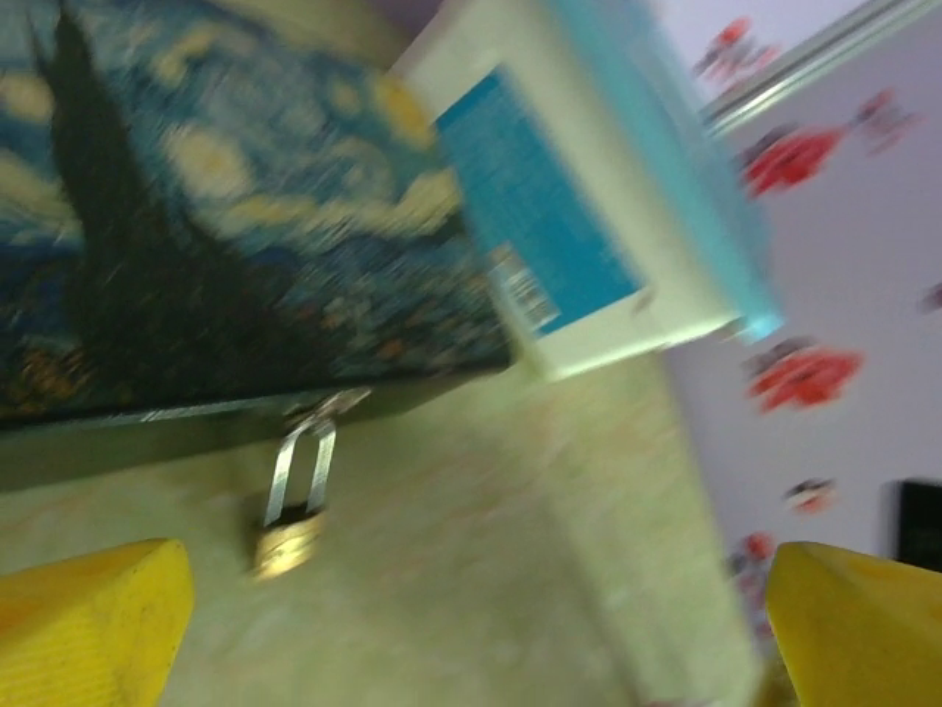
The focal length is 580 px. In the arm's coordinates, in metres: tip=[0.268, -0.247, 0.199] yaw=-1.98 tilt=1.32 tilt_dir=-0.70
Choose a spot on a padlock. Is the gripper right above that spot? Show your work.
Padlock: pixel (290, 536)
Going straight down, the gripper lands at: (192, 625)
Gap right in the picture ≈ 0.056 m
Gap up in the picture ≈ 0.055 m
Picture right, in the arm's axes = (cos(yaw), sin(yaw)) = (cos(-1.98), sin(-1.98)) = (-0.398, -0.917)
Picture up, in the arm's axes = (-sin(yaw), cos(yaw)) = (0.917, -0.398)
Move = gap right × picture right + gap up × picture up = 0.056 × (-0.398, -0.917) + 0.055 × (0.917, -0.398) = (0.028, -0.073) m
Goal = tip + move = (0.268, -0.247) + (0.028, -0.073) = (0.296, -0.320) m
Length of the move = √(0.028² + (-0.073)²) = 0.078 m
Lined up (within 0.02 m)? 0.078 ≥ 0.02, so no
